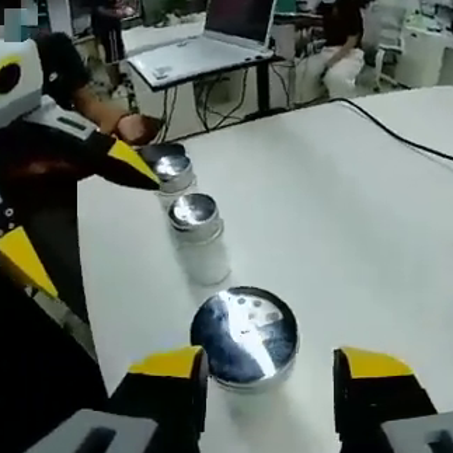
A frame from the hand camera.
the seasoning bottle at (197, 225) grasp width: 41 mm
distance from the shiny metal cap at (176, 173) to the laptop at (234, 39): 491 mm
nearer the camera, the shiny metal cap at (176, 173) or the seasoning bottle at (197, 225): the seasoning bottle
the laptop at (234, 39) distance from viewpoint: 604 mm
